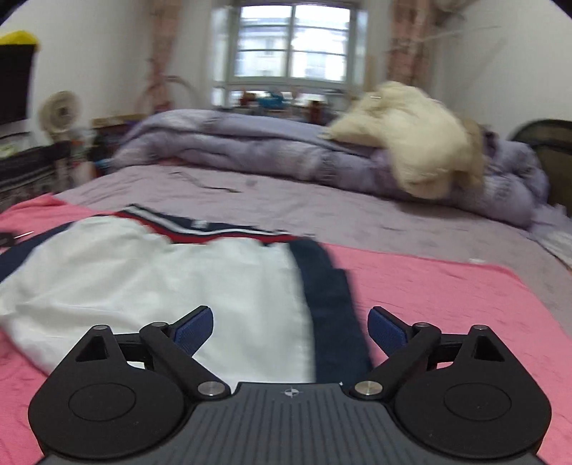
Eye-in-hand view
### Which is the far one, the pink cover located at (447, 296) or the garment located at (149, 279)?
the pink cover

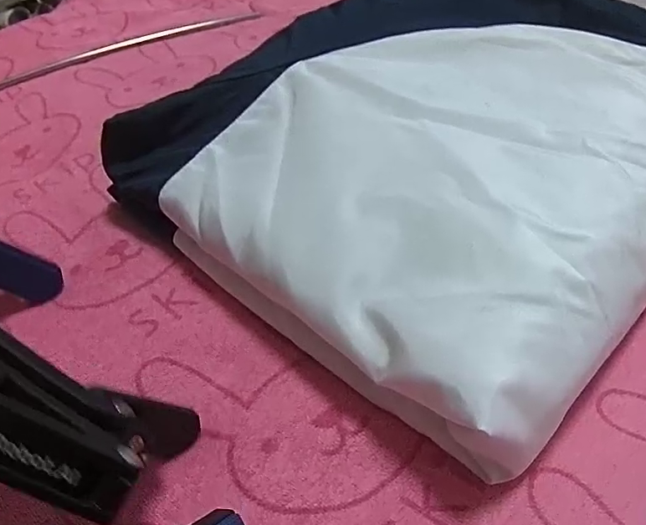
### Which is the far one, the thin metal rod located at (110, 49) or pixel (219, 451)?
the thin metal rod located at (110, 49)

